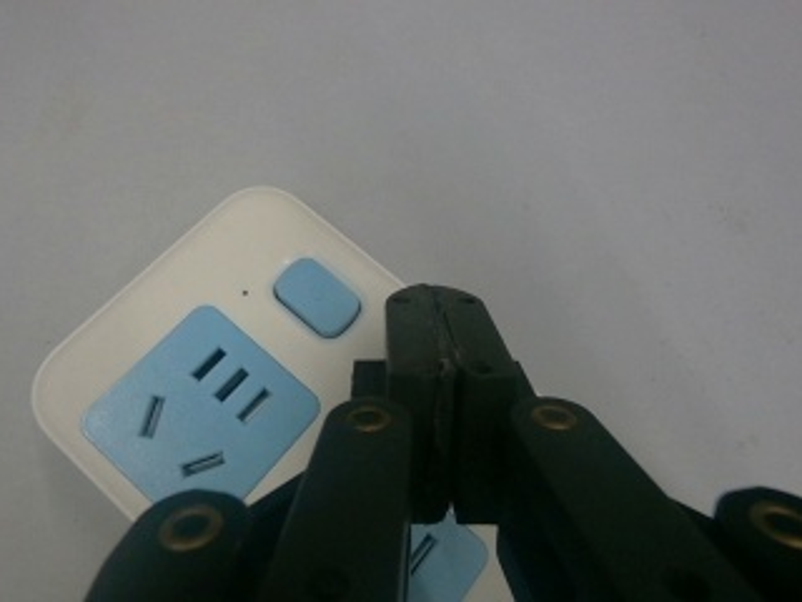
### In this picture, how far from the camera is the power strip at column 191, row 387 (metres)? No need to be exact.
~0.11 m

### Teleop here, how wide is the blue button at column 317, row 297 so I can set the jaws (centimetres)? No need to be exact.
~1 cm

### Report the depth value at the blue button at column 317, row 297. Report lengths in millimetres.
~114 mm

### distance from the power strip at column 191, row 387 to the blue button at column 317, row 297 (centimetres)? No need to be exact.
~3 cm

